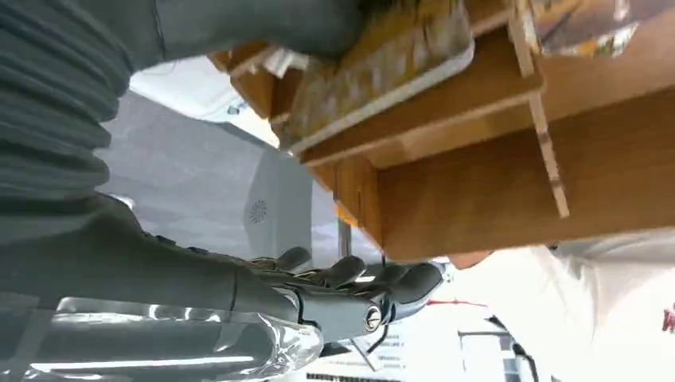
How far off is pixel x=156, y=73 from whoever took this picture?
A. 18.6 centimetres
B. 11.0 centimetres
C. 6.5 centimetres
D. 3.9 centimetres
A
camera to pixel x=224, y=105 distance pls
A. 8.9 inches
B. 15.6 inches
A
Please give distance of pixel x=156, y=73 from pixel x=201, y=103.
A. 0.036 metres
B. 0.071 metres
A
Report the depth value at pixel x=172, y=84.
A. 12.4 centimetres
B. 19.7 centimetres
B
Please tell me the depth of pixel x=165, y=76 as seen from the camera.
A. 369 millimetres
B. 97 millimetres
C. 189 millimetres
C
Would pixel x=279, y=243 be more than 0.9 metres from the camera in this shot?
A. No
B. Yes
B
